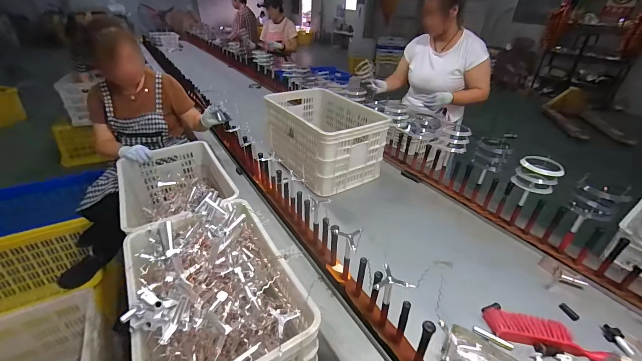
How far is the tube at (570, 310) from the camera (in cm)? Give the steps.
Edge pixels: (560, 303), (578, 320)
Actual size: about 6.2 cm
Size in pixels = sqrt((578 - 560)^2 + (320 - 303)^2) = 25 px
Focal length: about 290 px
Distance from the camera = focal length * actual size / size in pixels = 290 * 6.2 / 25 = 71.9 cm
